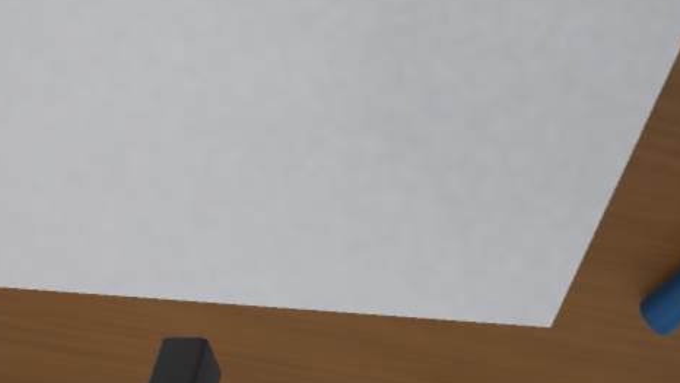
left or right to line up w/ the box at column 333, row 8?
[A] left [B] right
=> A
Is the box beyond where the jaws end up after a 0.04m advance along their pointing direction?
[A] No [B] Yes
=> B
Relative to where the hand is now, is the point at column 588, row 65 left or right?
[A] right [B] left
=> A
What is the remaining forward travel for the fingers to reach the point at column 588, row 65?
[A] 0.167m [B] 0.077m [C] 0.789m [D] 0.363m
=> B
